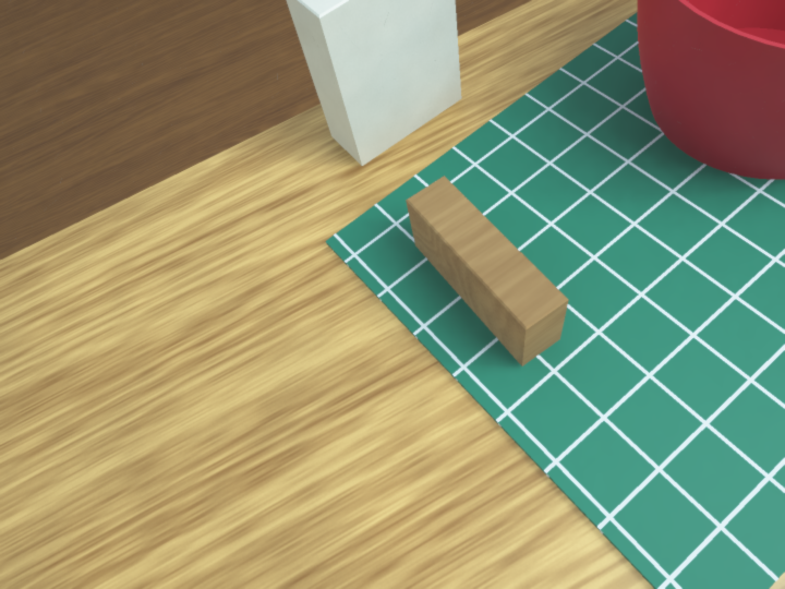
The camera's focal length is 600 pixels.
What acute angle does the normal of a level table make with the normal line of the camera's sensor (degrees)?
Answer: ~30 deg
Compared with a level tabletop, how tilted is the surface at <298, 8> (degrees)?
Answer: ~89 deg
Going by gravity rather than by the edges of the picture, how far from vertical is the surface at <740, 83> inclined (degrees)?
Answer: ~7 deg
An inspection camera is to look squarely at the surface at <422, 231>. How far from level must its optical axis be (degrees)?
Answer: ~0 deg
